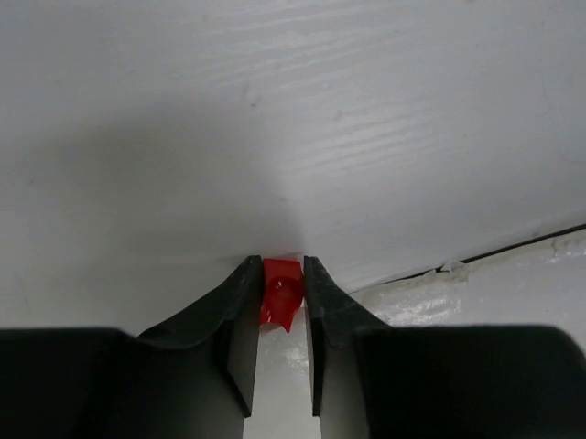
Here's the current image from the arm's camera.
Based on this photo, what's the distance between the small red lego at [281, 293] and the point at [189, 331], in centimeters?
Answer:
6.6 centimeters.
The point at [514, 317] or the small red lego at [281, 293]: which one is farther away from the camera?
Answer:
The point at [514, 317].
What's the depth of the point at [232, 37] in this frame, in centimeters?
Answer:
11.3 centimeters.
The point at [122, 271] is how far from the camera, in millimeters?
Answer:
139 millimeters.
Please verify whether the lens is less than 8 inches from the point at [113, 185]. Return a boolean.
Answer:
True
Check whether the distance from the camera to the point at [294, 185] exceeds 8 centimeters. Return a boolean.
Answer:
True
